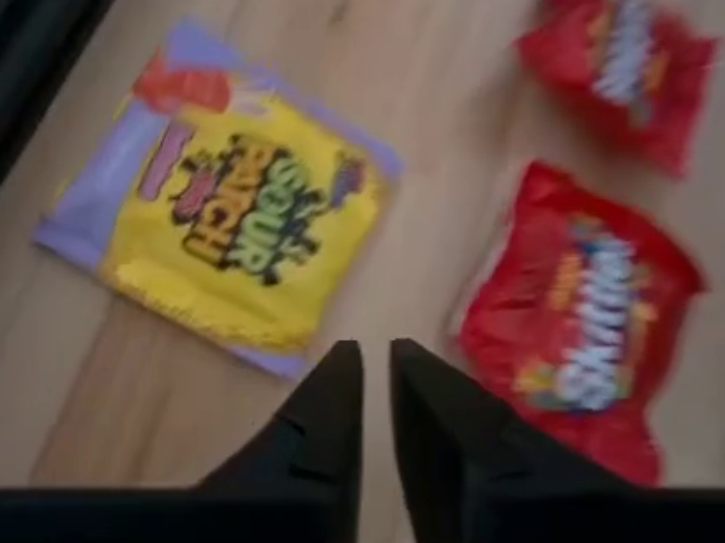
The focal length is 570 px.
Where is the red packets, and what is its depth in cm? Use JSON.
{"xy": [575, 314], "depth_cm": 15.6}
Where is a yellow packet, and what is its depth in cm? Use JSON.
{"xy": [223, 235], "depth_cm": 14.8}
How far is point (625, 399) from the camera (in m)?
0.153
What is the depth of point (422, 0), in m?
0.192
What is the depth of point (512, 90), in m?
0.189
